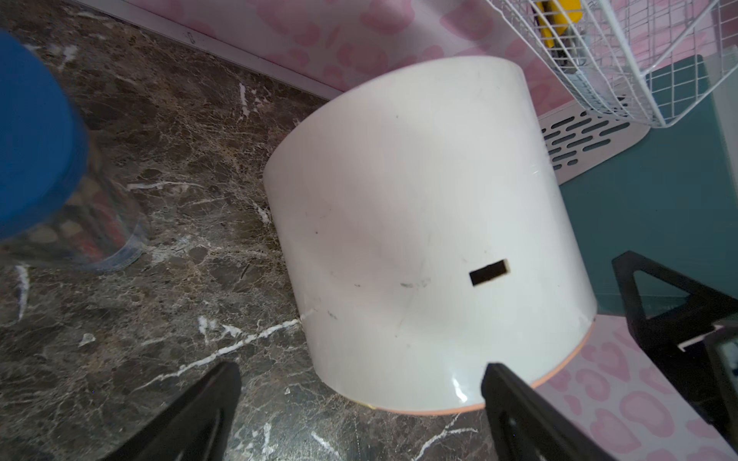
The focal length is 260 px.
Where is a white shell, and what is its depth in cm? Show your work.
Location: (419, 239)
Edge pixels: (373, 79), (478, 408)
Apparent size = √((478 - 373)² + (408 - 79)²) = 345 px
Real size ≈ 17.3 cm
Distance from the camera = focal length × real size / apparent size = 260 × 17.3 / 345 = 13.0 cm
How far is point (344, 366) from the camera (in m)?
0.166
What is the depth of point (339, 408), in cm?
33.1
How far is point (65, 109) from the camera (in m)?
0.084
